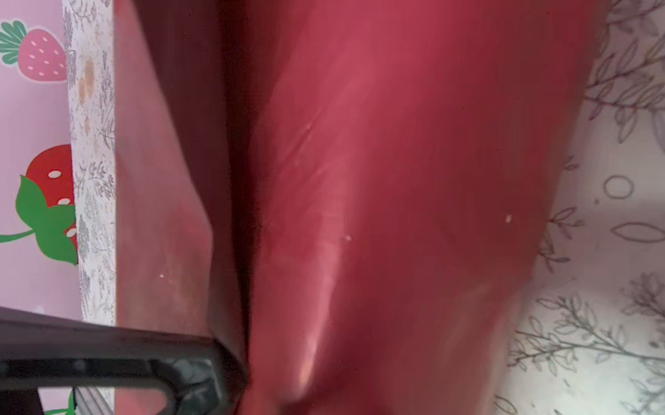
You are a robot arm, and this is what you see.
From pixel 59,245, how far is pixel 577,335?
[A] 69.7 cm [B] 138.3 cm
[A]
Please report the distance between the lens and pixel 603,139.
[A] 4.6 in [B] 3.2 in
[A]
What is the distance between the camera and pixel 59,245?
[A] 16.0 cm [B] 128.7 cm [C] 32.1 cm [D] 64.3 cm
[D]
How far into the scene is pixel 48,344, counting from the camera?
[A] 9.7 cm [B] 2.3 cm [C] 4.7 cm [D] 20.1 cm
[A]
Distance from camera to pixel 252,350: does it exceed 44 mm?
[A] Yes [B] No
[A]
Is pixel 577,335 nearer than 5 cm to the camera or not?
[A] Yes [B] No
[B]
